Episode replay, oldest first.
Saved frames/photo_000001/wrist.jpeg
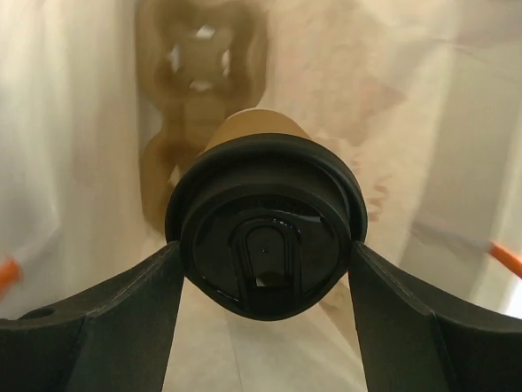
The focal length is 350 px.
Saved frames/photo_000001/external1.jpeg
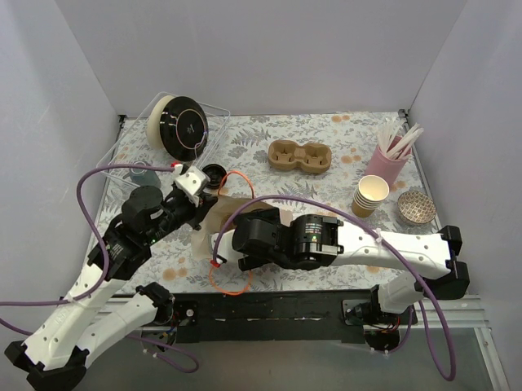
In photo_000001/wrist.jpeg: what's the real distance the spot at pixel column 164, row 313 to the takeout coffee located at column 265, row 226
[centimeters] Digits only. 4.8
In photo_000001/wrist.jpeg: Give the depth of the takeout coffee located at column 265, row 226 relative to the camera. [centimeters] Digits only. 13.6
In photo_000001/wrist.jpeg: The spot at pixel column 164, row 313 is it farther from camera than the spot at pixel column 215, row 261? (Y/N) N
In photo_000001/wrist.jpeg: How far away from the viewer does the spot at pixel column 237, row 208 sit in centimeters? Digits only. 13.2
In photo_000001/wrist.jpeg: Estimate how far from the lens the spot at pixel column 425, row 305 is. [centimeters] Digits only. 7.8
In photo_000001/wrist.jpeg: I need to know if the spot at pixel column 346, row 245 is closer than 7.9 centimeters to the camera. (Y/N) N
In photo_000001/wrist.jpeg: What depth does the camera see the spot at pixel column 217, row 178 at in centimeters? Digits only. 13.3
